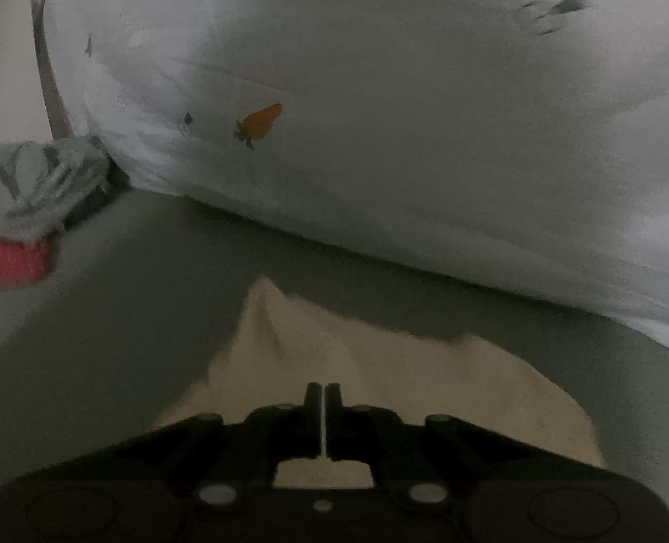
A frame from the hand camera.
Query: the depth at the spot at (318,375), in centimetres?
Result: 26 centimetres
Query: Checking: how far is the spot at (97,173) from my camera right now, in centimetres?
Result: 54 centimetres
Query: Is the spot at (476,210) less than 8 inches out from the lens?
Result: Nope
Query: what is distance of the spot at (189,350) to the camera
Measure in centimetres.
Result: 28 centimetres
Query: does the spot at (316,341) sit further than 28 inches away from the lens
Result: Nope
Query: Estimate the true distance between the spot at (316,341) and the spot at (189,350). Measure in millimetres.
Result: 109 millimetres
